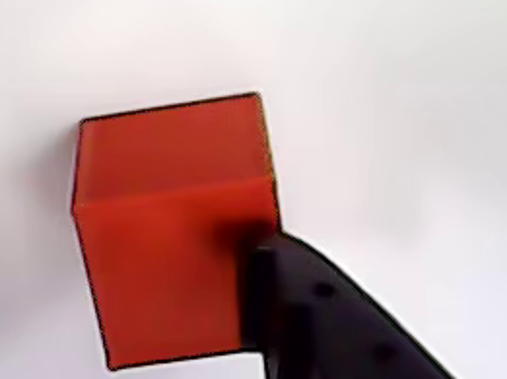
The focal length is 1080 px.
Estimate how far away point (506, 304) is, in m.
0.135
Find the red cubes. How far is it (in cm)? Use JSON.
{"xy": [173, 224], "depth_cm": 11.1}
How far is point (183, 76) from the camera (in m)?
0.126
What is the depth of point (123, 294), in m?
0.114
